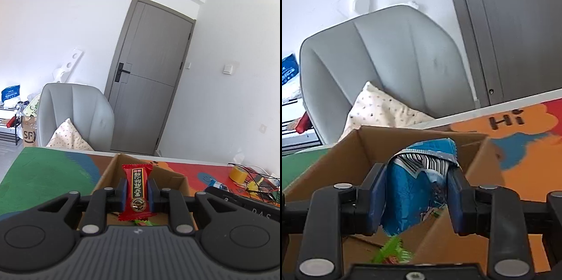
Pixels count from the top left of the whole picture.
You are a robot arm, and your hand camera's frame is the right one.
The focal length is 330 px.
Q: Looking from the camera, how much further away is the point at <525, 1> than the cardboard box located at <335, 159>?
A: It's 1.373 m farther away.
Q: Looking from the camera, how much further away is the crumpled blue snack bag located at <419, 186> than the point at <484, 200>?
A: It's 0.027 m farther away.
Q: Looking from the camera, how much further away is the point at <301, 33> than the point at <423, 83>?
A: It's 0.932 m farther away.
